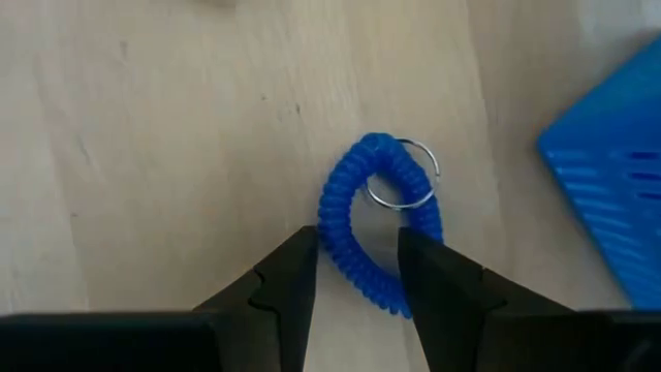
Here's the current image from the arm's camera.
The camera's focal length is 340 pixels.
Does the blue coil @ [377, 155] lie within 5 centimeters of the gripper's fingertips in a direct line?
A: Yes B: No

A

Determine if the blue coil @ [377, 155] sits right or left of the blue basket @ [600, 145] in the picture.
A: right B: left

B

